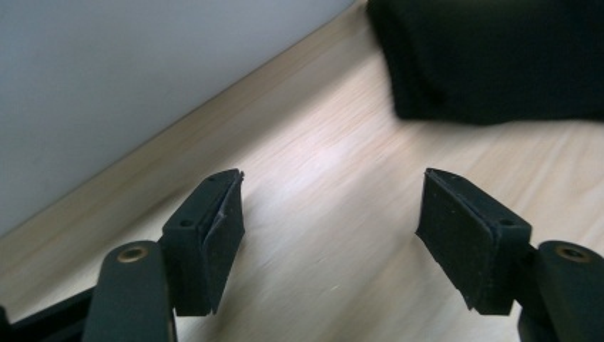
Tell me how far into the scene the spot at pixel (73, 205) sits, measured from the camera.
~11 centimetres
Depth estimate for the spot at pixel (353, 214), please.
~12 centimetres
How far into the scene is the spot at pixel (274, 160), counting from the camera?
~12 centimetres
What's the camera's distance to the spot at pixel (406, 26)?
~15 centimetres
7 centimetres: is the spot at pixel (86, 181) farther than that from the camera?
yes
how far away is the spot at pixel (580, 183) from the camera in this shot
~13 centimetres
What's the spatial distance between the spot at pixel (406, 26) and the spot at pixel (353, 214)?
~10 centimetres
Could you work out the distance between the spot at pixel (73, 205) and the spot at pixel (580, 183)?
~20 centimetres
